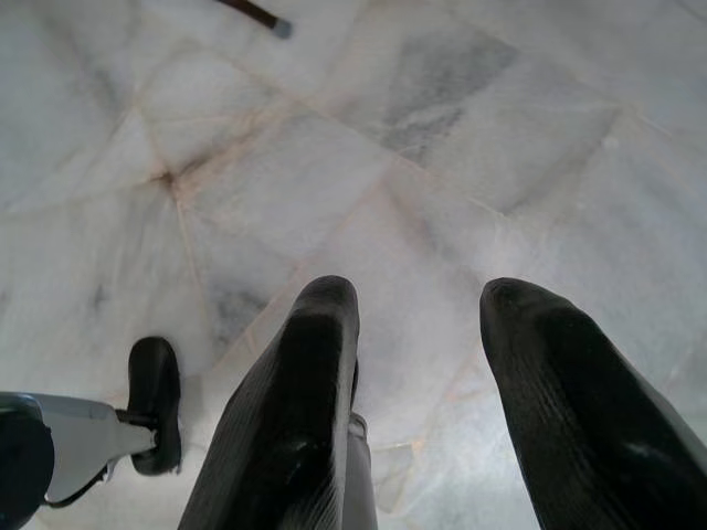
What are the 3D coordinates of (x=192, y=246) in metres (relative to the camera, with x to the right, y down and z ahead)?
(-0.248, -0.024, 0.685)

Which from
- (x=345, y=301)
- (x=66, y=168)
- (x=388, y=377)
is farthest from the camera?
(x=66, y=168)

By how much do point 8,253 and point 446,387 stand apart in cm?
71.2

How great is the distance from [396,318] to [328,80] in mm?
393

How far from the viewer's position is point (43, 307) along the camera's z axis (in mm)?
687

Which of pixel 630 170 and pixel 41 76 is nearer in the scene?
pixel 630 170

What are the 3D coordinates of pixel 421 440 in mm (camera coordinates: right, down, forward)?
(96, 252, 631)

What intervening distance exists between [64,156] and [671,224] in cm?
95.5

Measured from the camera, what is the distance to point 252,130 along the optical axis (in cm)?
70.7

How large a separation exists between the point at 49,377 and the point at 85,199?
27.9cm

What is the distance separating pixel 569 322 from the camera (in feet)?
0.23

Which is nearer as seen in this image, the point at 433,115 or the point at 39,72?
the point at 433,115

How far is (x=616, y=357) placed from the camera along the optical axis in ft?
0.21

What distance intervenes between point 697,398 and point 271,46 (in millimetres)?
830

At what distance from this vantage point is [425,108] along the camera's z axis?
2.285 feet

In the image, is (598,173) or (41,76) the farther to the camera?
(41,76)

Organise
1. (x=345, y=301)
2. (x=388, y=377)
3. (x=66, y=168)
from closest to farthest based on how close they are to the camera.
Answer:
(x=345, y=301) → (x=388, y=377) → (x=66, y=168)

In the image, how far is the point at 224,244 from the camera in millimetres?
682

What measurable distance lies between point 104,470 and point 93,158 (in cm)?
48.5

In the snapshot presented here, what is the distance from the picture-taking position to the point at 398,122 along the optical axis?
696mm

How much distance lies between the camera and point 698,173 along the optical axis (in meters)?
0.66

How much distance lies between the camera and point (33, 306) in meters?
0.69

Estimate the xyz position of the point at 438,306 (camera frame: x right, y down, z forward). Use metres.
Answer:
(0.124, 0.065, 0.656)
